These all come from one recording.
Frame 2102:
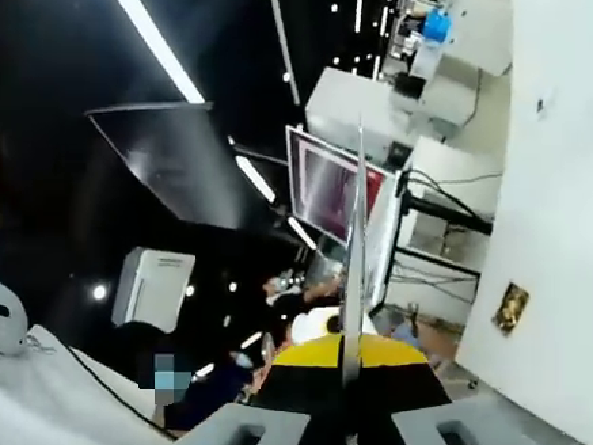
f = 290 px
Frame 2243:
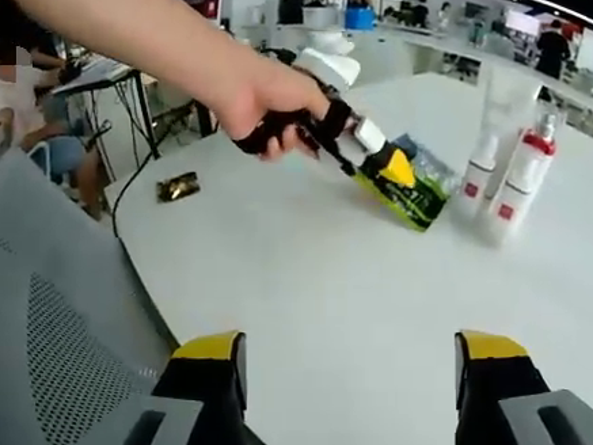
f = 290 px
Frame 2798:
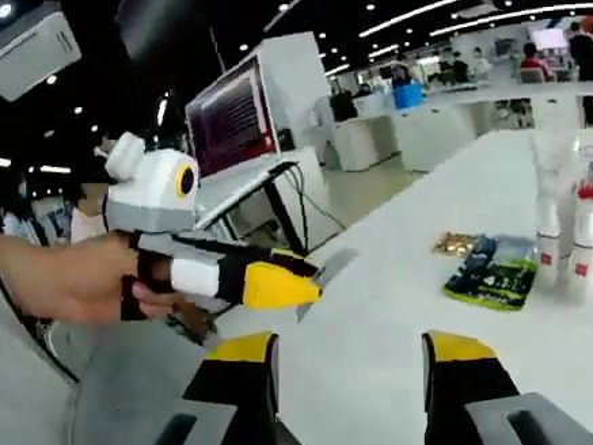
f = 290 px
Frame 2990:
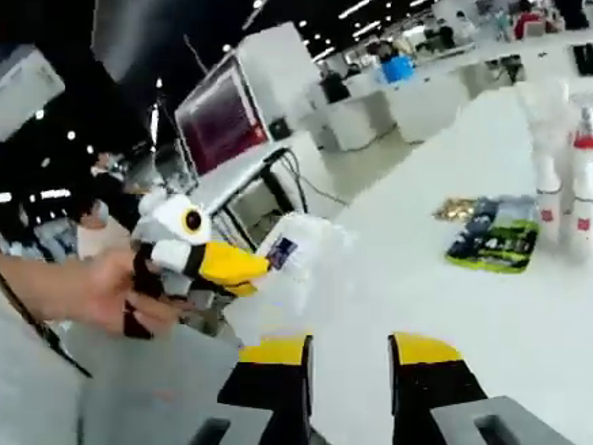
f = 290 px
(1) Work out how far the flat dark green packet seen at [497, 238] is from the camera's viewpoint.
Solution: 29.5 cm
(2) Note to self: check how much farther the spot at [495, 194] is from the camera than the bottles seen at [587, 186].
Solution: 21.2 cm
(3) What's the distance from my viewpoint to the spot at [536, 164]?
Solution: 21.0 cm
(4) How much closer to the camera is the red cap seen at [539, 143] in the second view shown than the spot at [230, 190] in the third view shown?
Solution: 32.3 cm
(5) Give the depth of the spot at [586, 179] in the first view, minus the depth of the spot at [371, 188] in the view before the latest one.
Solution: -282.0 cm
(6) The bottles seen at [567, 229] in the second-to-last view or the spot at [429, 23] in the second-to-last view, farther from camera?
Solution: The spot at [429, 23] in the second-to-last view
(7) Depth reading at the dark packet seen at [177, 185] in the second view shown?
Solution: 38.0 cm
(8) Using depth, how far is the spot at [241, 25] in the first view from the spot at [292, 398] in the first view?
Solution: 328.5 cm
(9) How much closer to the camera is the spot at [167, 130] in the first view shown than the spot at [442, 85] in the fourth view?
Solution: 166.3 cm
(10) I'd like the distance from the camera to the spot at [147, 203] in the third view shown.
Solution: 18.9 cm
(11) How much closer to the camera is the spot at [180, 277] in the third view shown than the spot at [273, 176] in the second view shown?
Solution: 21.2 cm
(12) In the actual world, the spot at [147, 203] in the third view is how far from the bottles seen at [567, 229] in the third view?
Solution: 39.1 cm
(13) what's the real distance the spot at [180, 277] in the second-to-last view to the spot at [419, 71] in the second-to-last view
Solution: 594.7 cm
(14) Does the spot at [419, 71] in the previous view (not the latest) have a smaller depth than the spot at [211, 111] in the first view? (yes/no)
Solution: No
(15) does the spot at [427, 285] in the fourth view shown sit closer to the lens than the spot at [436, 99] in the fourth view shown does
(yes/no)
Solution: Yes
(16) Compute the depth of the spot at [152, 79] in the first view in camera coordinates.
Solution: 196.5 cm
